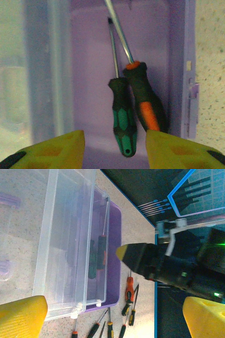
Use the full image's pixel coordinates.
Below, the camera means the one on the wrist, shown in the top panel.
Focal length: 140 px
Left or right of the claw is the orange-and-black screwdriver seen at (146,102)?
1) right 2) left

1)

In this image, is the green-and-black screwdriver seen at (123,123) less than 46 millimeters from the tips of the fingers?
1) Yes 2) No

2)

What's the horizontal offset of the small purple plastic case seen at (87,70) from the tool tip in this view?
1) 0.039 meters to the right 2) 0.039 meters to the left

2)

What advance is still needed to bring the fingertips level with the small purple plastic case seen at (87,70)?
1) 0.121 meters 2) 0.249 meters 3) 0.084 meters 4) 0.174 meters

1)

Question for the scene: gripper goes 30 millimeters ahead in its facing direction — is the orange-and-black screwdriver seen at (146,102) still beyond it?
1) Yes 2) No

1)

